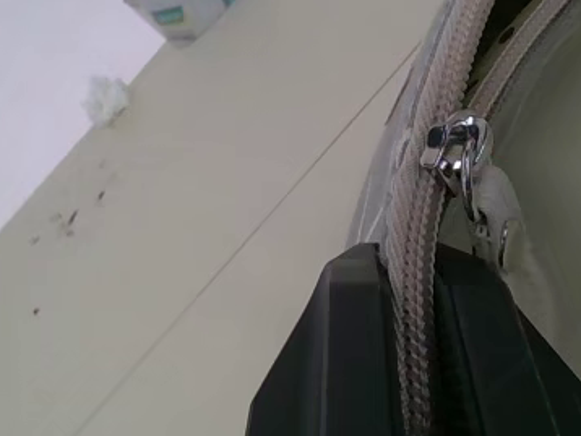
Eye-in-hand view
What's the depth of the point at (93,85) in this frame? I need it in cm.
58.8cm
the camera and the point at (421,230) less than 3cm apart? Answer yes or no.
No
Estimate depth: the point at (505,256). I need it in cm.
8.4cm
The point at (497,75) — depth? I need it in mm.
88mm
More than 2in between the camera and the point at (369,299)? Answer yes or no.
Yes
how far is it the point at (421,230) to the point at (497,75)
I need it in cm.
2.8cm
